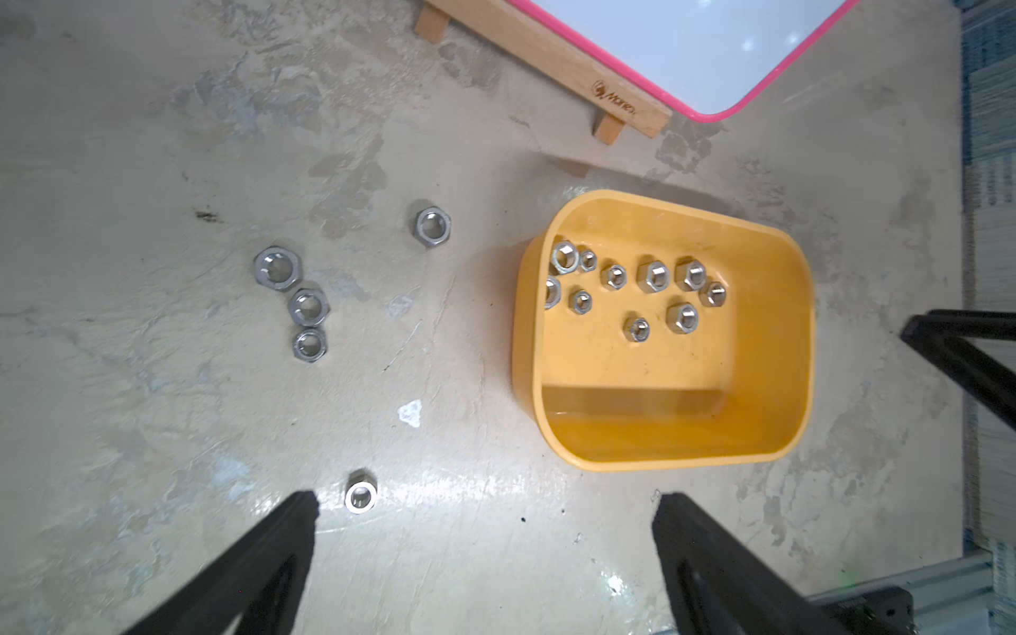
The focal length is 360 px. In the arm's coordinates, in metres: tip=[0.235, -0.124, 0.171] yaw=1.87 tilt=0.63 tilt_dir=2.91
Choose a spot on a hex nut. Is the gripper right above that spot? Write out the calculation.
Hex nut: pixel (654, 274)
Spot straight below the gripper: (411, 402)
Gap right in the picture ≈ 0.204 m
Gap up in the picture ≈ 0.091 m
Picture right, in the arm's axes = (cos(yaw), sin(yaw)) = (cos(1.87), sin(1.87)) = (-0.295, 0.956)
Picture up, in the arm's axes = (-sin(yaw), cos(yaw)) = (-0.956, -0.295)
Move = gap right · picture right + gap up · picture up = 0.204 · (-0.295, 0.956) + 0.091 · (-0.956, -0.295) = (-0.147, 0.168) m
New position = tip + move = (0.235, -0.124) + (-0.147, 0.168) = (0.088, 0.044) m
Distance to move = √((-0.147)² + 0.168²) = 0.223 m
Lined up (within 0.02 m)? 0.223 ≥ 0.02, so no
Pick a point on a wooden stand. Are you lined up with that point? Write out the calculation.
Wooden stand: pixel (629, 107)
Spot straight below the gripper: (411, 402)
Gap right in the picture ≈ 0.137 m
Gap up in the picture ≈ 0.188 m
Picture right, in the arm's axes = (cos(yaw), sin(yaw)) = (cos(1.87), sin(1.87)) = (-0.295, 0.956)
Picture up, in the arm's axes = (-sin(yaw), cos(yaw)) = (-0.956, -0.295)
Move = gap right · picture right + gap up · picture up = 0.137 · (-0.295, 0.956) + 0.188 · (-0.956, -0.295) = (-0.220, 0.076) m
New position = tip + move = (0.235, -0.124) + (-0.220, 0.076) = (0.015, -0.048) m
Distance to move = √((-0.220)² + 0.076²) = 0.233 m
Lined up (within 0.02 m)? 0.233 ≥ 0.02, so no
